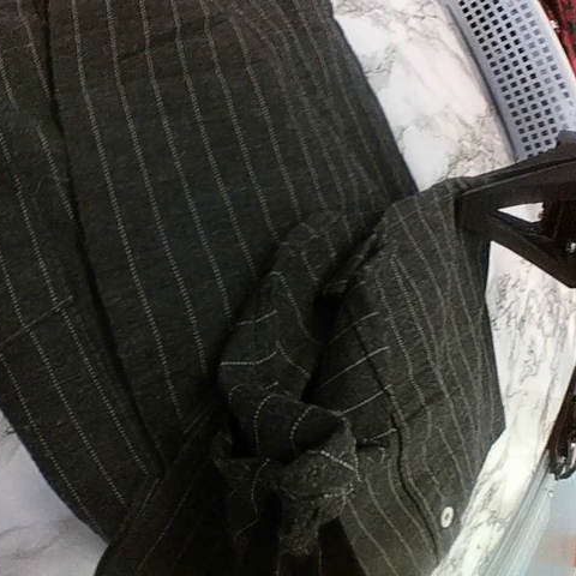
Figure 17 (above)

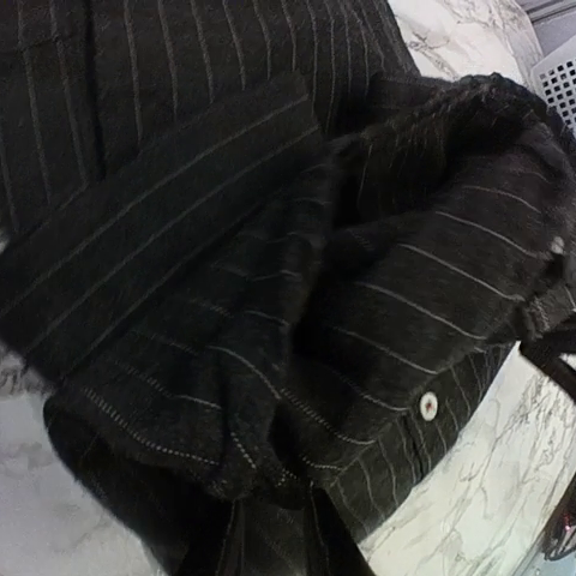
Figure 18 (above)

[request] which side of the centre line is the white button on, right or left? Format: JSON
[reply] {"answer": "right"}
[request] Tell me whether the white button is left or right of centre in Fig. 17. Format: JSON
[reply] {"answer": "right"}
